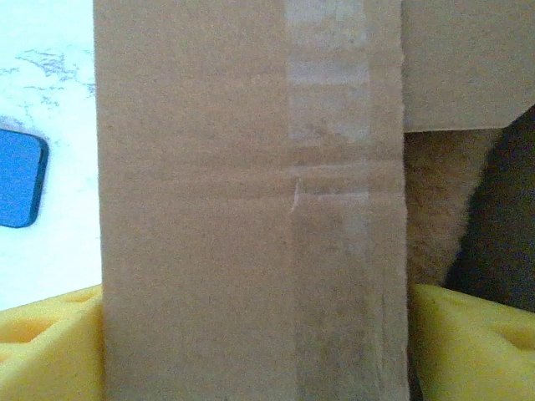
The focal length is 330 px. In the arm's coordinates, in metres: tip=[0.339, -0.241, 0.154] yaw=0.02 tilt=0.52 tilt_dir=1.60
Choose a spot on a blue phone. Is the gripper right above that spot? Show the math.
Blue phone: at (22, 150)
Where the gripper would land: (269, 300)
Error right in the picture: about -0.186 m
Error up in the picture: about 0.066 m
Picture right, in the arm's axes = (cos(yaw), sin(yaw)) = (cos(0.02), sin(0.02)) = (1.000, 0.020)
Picture up, in the arm's axes = (-sin(yaw), cos(yaw)) = (-0.020, 1.000)
Move = error right * picture right + error up * picture up = -0.186 * (1.000, 0.020) + 0.066 * (-0.020, 1.000) = (-0.187, 0.062) m
Target = tip + move = (0.339, -0.241) + (-0.187, 0.062) = (0.152, -0.179) m
Distance to move = sqrt((-0.187)^2 + 0.062^2) = 0.197 m
Lined up (within 0.02 m)? 0.197 >= 0.02, so no
